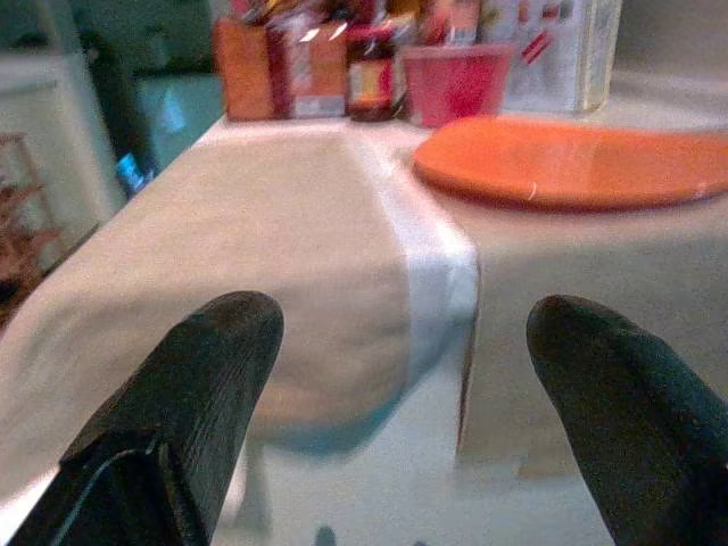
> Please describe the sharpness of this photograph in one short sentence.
The photograph is noticeably blurry and grainy.
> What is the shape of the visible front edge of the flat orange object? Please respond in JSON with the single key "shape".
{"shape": "curved"}
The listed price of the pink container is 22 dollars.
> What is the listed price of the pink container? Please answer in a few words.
22 dollars
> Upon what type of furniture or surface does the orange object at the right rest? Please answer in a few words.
On a cloth-covered table
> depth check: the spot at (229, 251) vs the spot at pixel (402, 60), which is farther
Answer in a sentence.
Comparing the spot at pixel (402, 60) and the spot at (229, 251), the more distant object is the spot at pixel (402, 60).
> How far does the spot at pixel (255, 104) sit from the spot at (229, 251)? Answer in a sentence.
The direct distance between the spot at (229, 251) and the spot at pixel (255, 104) works out to 41 cm.
